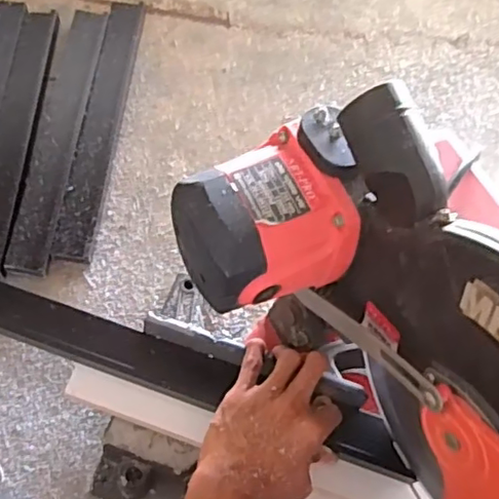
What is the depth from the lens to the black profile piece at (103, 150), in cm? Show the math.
Opposite edges: (129, 4), (68, 262)
Actual size across the view ≈ 33.2 cm
Size in pixels = √((129 − 68)² + (262 − 4)²) = 265 px
Focal length ≈ 620 px
Depth = focal length × actual size ÷ size in pixels = 620 × 33.2 ÷ 265 = 77.7 cm
